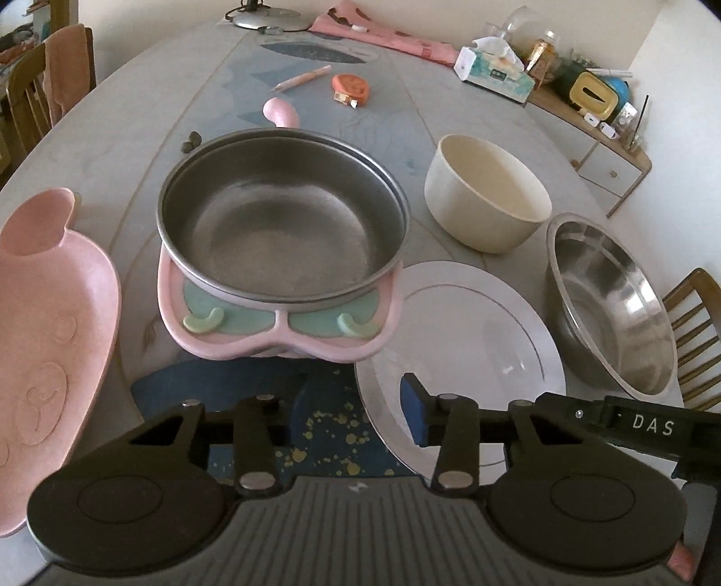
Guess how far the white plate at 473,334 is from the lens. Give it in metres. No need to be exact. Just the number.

0.23

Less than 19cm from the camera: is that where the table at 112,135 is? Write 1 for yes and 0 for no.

0

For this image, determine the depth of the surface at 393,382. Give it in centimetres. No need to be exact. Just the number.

19

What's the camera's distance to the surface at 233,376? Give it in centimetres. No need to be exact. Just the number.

17

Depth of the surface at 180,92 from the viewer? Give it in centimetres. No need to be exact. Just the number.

32

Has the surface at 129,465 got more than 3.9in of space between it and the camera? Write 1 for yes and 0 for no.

0

